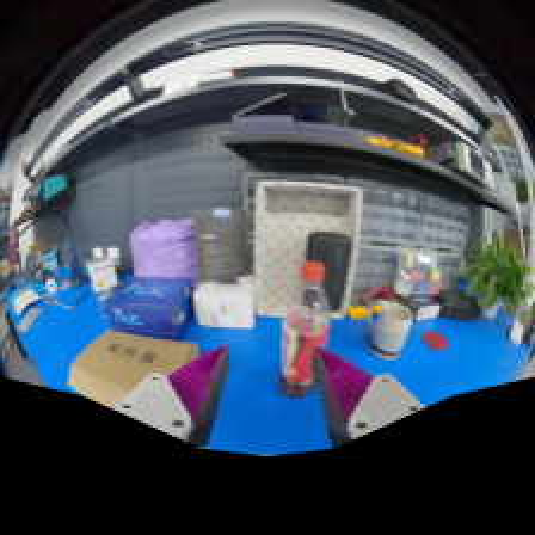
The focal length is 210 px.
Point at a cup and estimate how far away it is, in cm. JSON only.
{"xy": [392, 328], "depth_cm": 35.5}
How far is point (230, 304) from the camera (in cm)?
49.1
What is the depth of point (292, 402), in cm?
29.5
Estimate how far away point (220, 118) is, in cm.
61.5
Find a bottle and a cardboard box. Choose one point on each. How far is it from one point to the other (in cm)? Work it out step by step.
Bottle: pixel (306, 326), depth ≈ 25.2 cm
Cardboard box: pixel (108, 369), depth ≈ 23.3 cm
Offset across the image ≈ 33.0 cm
Depth offset = 25.2 − 23.3 = 1.9 cm
Straight-line distance = √(offset across the image² + depth offset²) = √(33.0² + 1.9²) = 33.1 cm
